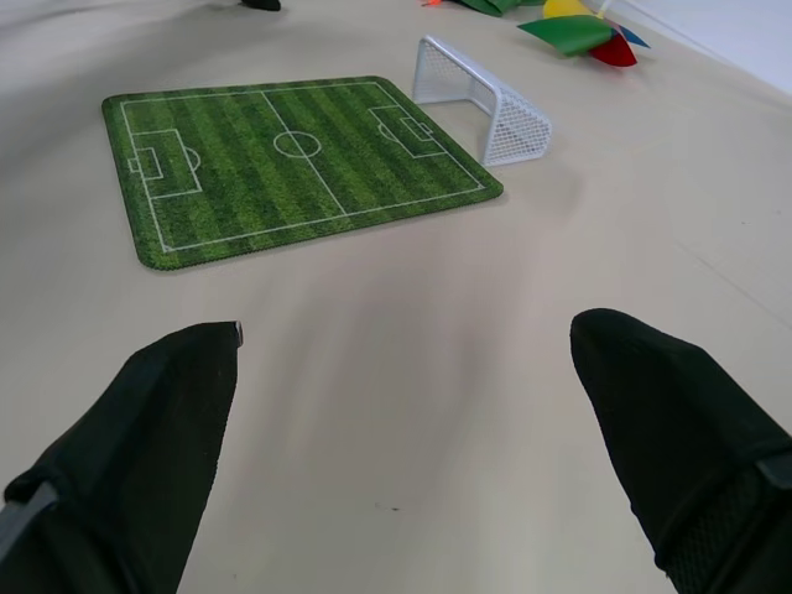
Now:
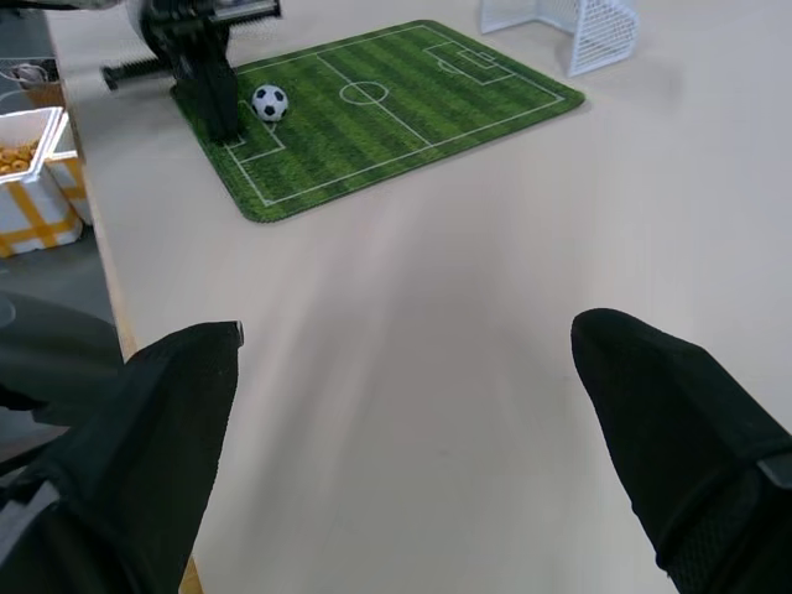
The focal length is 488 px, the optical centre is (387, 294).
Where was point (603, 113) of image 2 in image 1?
[515, 207]
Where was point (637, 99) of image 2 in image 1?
[552, 200]
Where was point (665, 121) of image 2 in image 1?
[569, 228]
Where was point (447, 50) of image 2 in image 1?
[391, 113]
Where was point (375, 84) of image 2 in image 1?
[311, 137]
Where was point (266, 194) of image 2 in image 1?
[168, 239]
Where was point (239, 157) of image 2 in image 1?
[152, 192]
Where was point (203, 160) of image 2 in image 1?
[115, 188]
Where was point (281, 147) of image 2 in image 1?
[198, 189]
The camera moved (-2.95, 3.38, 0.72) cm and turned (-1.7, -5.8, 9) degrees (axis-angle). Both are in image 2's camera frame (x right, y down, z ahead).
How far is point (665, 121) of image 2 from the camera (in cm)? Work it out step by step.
Match in image 1: (569, 228)
Lens distortion: small
Corrected for the turn = (569, 228) rotated by (1.7, 5.8, -9) degrees = (614, 177)
Shift in y = 177 - 121 = 56 px
Pixels from centre = 177 - 294 = -117 px
Depth = (focal length × move down - pixels from centre × move ahead) / shift = (488 × 3.38 - (-117) × 0.72) / 56 = (1649.44 - (-84.24)) / 56 = 1733.68 / 56 = 31.0 cm
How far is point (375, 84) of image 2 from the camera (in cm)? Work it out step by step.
Match in image 1: (311, 137)
Lens distortion: small
Corrected for the turn = (311, 137) rotated by (1.7, 5.8, -9) degrees = (336, 133)
Shift in y = 133 - 84 = 49 px
Pixels from centre = 133 - 294 = -161 px
Depth = (focal length × move down - pixels from centre × move ahead) / shift = (488 × 3.38 - (-161) × 0.72) / 49 = (1649.44 - (-115.92)) / 49 = 1765.36 / 49 = 36.0 cm
